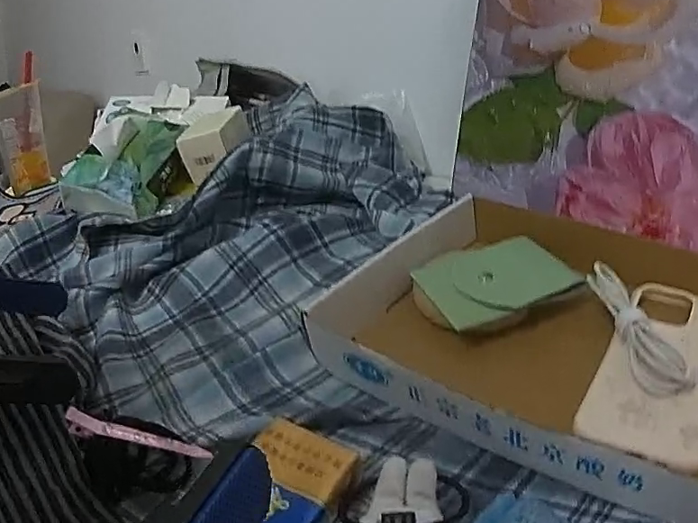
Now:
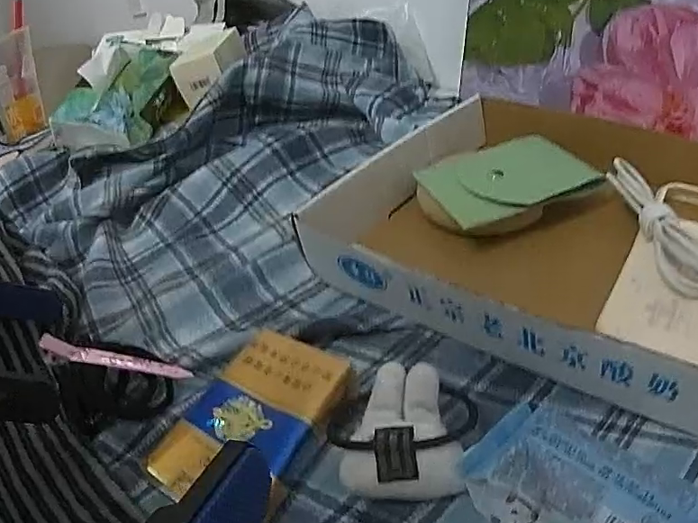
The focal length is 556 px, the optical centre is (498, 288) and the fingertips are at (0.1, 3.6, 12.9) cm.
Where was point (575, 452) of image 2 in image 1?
out of view
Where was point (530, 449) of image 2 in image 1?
out of view
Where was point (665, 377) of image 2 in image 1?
[632, 472]
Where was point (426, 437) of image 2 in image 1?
[426, 521]
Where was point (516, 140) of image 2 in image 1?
[505, 242]
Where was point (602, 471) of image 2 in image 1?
out of view
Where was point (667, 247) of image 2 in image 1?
[639, 350]
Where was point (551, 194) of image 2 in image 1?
[536, 298]
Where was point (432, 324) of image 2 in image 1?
[428, 418]
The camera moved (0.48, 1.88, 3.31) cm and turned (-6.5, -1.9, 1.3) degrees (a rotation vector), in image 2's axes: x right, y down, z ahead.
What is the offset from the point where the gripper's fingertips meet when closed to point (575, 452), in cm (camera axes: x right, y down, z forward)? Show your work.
Same point in image 1: out of view, so can't triangulate
Depth by eye ≈ 17.4 cm
Right of the camera ≈ 2.5 cm
Down from the camera ≈ 5.3 cm
From the fingertips = (right, down, depth) - fingertips = (2.5, 5.3, 17.4) - (0.1, 3.6, 12.9) = (2.4, 1.7, 4.5) cm
Between the fingers? no
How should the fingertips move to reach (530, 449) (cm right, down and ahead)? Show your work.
Same point in image 1: out of view, so can't triangulate
Depth by eye ≈ 17.7 cm
Right of the camera ≈ 1.1 cm
Down from the camera ≈ 5.3 cm
From the fingertips = (right, down, depth) - fingertips = (1.1, 5.3, 17.7) - (0.1, 3.6, 12.9) = (1.0, 1.7, 4.8) cm
Between the fingers? no
